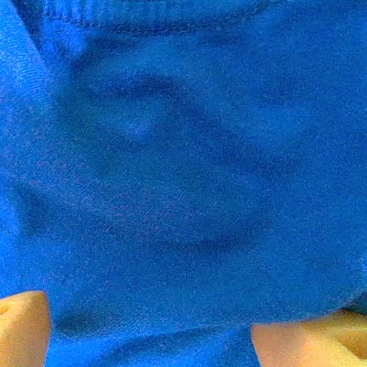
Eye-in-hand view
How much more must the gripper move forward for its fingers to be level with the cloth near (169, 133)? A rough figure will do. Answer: 2 cm
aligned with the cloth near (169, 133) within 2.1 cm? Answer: nope
